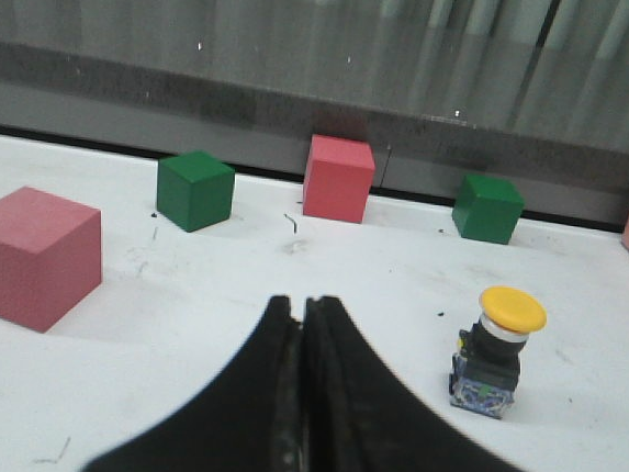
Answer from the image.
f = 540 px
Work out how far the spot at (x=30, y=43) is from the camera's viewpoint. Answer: Roughly 20.1 inches.
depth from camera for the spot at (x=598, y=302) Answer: It's about 19.0 inches away.
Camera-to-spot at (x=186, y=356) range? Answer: The camera is 13.4 inches from the spot at (x=186, y=356).
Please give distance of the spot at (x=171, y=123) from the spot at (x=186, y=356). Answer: Around 11.4 inches.
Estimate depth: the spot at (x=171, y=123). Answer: 21.6 inches from the camera.
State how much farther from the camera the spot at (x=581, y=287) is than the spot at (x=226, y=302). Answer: The spot at (x=581, y=287) is 4.2 inches farther back.
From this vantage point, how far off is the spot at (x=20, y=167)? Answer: Around 19.8 inches.
